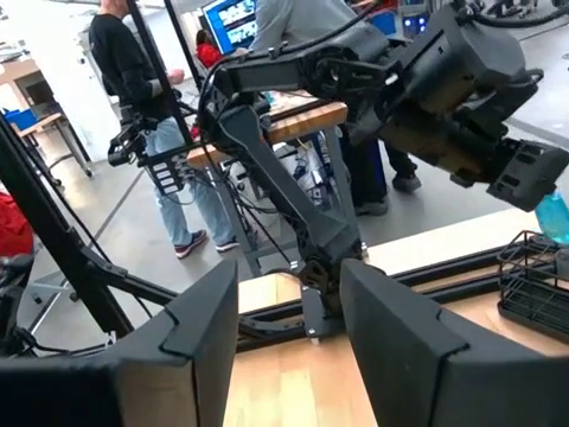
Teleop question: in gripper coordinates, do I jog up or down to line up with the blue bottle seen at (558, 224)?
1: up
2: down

2

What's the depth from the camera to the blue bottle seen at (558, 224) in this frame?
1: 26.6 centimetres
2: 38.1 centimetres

2

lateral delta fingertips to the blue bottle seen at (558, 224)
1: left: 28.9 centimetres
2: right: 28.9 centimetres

2

